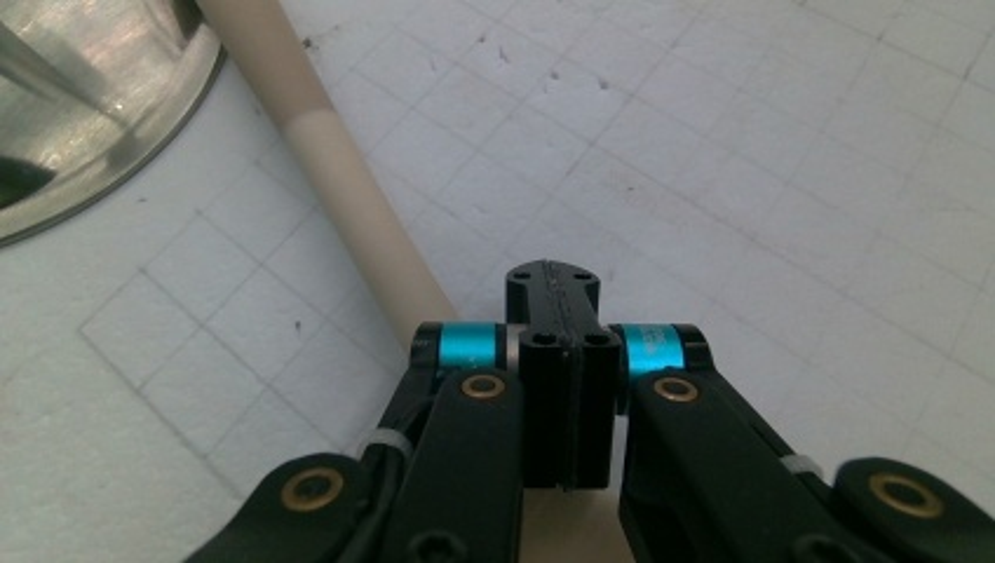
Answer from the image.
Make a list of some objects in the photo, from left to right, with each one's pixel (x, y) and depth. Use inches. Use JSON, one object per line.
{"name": "shiny metal bowl", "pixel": [90, 90], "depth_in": 5.7}
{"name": "wooden rod", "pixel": [259, 38], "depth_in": 5.6}

